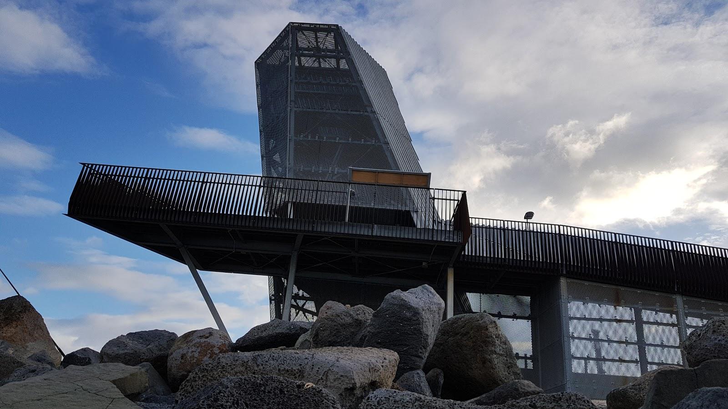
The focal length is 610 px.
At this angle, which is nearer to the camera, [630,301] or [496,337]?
[496,337]

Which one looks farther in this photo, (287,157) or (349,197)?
(287,157)

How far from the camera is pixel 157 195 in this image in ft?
62.5

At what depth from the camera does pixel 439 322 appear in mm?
8969

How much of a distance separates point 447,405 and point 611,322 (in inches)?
694

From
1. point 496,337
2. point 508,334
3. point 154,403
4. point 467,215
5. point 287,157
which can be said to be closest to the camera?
point 154,403

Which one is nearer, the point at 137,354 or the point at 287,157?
the point at 137,354

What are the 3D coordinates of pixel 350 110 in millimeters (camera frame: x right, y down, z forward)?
(-635, -4468, 28969)

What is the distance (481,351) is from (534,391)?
1.65 meters

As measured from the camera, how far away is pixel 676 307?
2119cm

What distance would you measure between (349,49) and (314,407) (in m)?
26.7

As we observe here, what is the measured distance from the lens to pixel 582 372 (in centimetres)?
1905

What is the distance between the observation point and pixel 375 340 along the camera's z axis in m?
7.81

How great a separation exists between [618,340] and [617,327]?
0.45 m

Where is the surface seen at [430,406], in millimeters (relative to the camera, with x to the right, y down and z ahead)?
(470, 1422, 4312)

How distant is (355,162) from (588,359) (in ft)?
46.5

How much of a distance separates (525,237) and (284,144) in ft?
41.8

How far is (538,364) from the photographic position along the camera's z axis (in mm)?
21516

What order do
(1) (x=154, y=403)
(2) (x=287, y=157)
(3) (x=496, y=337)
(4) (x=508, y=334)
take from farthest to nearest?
(2) (x=287, y=157) > (4) (x=508, y=334) > (3) (x=496, y=337) > (1) (x=154, y=403)

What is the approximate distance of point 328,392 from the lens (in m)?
4.20

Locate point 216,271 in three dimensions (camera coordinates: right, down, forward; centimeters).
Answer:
(-556, 253, 2306)

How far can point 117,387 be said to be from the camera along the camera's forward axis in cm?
645

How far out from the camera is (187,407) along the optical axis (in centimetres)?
397
